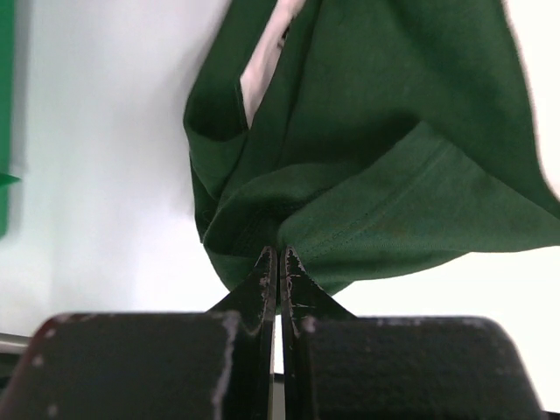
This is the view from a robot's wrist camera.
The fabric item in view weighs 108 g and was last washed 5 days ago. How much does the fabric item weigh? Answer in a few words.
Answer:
108 g
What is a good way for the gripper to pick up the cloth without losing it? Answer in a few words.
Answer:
Pinch a raised fold firmly
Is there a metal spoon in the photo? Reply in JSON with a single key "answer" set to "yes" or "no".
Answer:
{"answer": "no"}
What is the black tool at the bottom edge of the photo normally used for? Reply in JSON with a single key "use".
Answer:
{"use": "gripping and picking up objects"}
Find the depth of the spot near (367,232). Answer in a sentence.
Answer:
The range from the camera to the spot near (367,232) is 19.1 cm.
